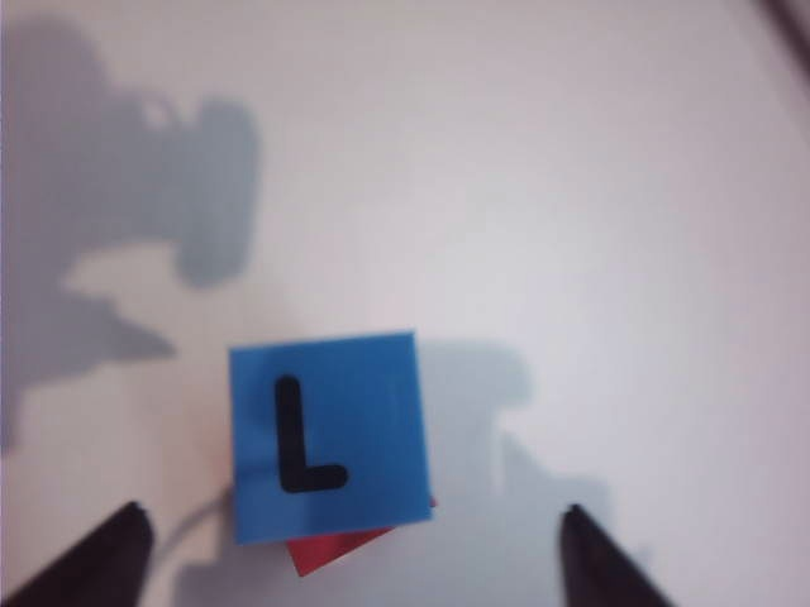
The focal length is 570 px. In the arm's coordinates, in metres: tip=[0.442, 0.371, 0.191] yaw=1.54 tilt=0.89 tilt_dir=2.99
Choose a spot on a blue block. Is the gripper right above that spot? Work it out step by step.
Blue block: pixel (358, 385)
Going straight down, the gripper lands at: (346, 516)
Offset right in the picture ≈ 0.001 m
Offset up in the picture ≈ 0.031 m
Picture right, in the arm's axes = (cos(yaw), sin(yaw)) = (cos(1.54), sin(1.54)) = (0.031, 1.000)
Picture up, in the arm's axes = (-sin(yaw), cos(yaw)) = (-1.000, 0.031)
Move = offset right × picture right + offset up × picture up = 0.001 × (0.031, 1.000) + 0.031 × (-1.000, 0.031) = (-0.031, 0.002) m
Goal = tip + move = (0.442, 0.371) + (-0.031, 0.002) = (0.411, 0.373) m
Distance to move = √((-0.031)² + 0.002²) = 0.031 m
Lined up (within 0.02 m)? 0.031 ≥ 0.02, so no
